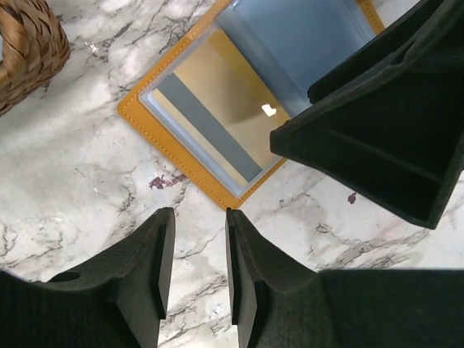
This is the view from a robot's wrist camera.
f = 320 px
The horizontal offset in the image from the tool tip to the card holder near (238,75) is 2 centimetres to the right.
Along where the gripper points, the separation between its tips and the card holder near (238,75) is 8 centimetres.
